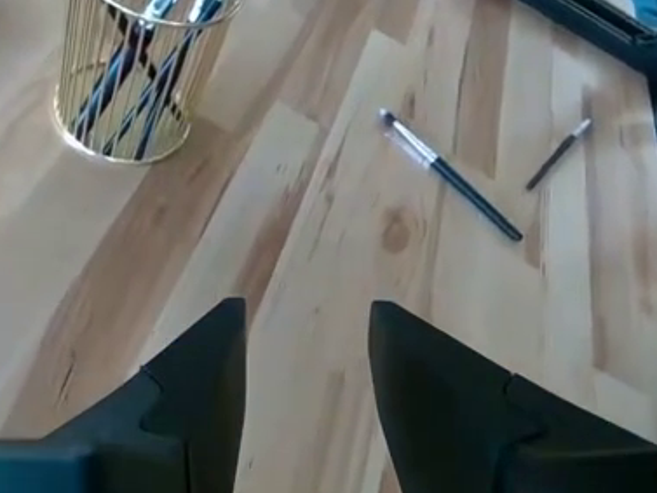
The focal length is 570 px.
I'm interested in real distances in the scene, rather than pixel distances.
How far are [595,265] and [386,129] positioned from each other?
0.622 ft

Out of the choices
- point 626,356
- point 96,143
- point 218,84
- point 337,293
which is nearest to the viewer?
point 96,143

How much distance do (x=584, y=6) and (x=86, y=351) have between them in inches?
26.49

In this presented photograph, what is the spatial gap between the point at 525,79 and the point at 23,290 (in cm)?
48.3

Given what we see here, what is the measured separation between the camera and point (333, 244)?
0.347 m

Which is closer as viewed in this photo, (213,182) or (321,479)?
(321,479)

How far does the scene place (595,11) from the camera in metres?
0.678

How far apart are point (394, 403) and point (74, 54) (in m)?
0.252

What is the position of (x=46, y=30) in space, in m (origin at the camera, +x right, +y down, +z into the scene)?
(-0.176, -0.135, 0.331)

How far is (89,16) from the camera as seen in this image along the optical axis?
243 millimetres

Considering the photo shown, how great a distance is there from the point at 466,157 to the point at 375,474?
0.853ft

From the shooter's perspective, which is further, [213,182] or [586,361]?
[586,361]

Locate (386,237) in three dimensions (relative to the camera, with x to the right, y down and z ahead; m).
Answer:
(0.036, -0.006, 0.369)

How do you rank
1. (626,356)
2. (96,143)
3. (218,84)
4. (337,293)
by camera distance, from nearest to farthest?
(96,143), (337,293), (218,84), (626,356)

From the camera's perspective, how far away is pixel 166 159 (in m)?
0.323

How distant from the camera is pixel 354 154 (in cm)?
39.6

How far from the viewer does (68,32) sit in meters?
0.261

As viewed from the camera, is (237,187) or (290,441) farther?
(237,187)

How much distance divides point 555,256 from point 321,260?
197 millimetres

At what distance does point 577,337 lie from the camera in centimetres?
40.1

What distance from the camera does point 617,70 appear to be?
0.656 metres

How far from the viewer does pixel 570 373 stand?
38.0cm

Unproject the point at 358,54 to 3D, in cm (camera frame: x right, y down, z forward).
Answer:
(2.3, -15.6, 45.9)
